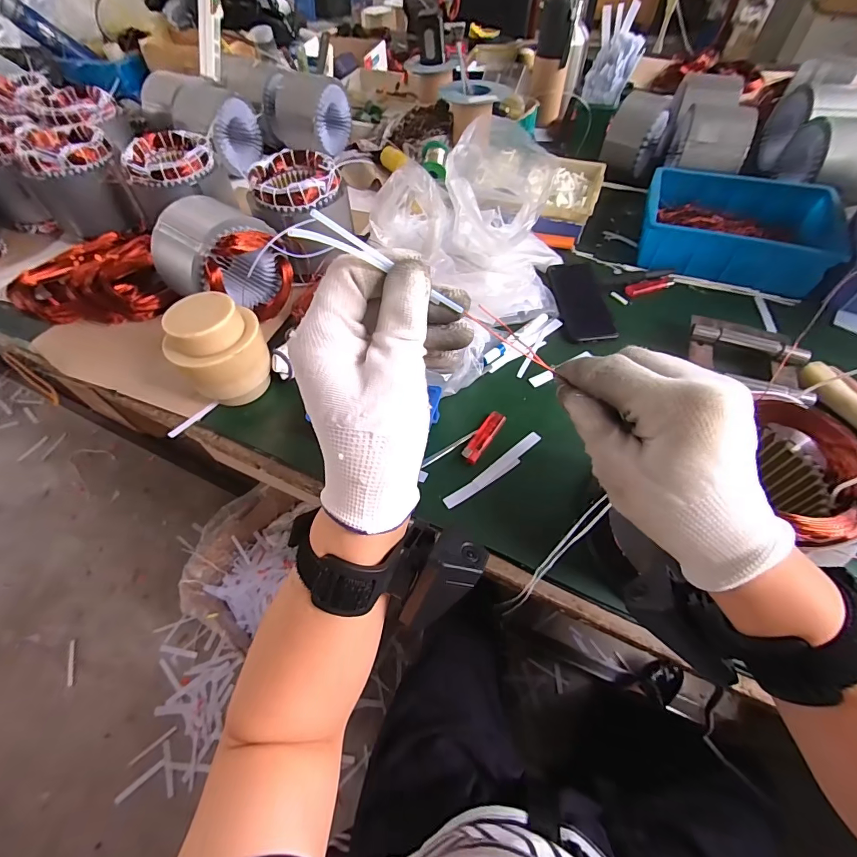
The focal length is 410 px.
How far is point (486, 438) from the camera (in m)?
0.52
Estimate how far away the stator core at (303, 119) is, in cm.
96.4
